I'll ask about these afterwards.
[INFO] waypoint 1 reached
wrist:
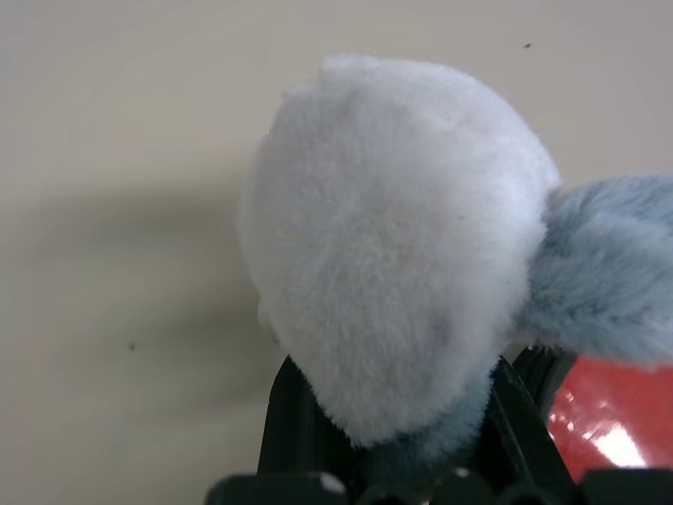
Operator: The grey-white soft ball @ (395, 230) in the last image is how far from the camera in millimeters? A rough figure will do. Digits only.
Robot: 59
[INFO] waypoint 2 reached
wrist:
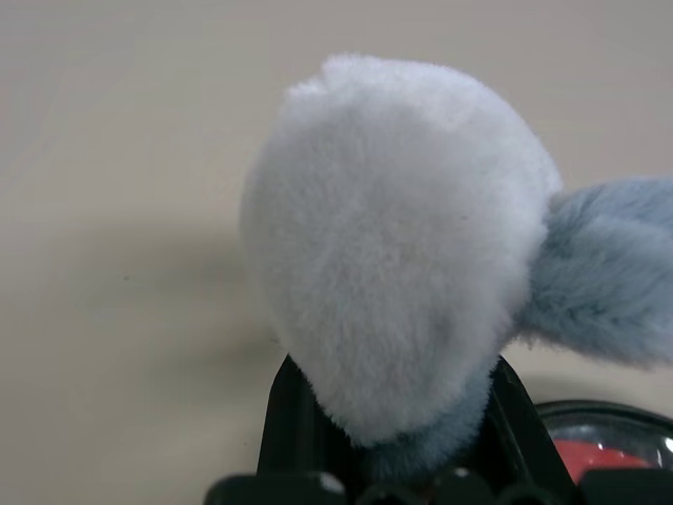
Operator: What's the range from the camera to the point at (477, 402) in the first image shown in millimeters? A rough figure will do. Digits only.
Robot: 61
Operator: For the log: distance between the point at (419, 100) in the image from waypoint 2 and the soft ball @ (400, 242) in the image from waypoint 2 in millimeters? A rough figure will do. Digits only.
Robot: 25
